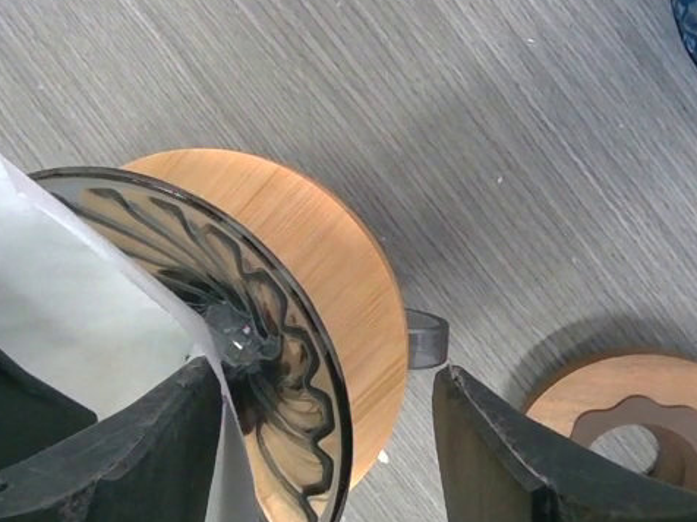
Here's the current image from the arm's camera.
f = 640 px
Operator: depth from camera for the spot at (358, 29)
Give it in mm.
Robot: Its depth is about 263 mm.
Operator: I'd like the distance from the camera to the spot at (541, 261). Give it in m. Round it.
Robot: 0.26 m, roughly.
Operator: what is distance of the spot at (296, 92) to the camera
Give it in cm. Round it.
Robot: It's roughly 27 cm from the lens.
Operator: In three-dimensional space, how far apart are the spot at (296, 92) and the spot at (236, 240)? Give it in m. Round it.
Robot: They're about 0.15 m apart.
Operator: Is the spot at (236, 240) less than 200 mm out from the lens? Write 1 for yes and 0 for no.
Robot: 1
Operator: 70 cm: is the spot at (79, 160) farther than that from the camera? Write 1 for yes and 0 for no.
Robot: 0
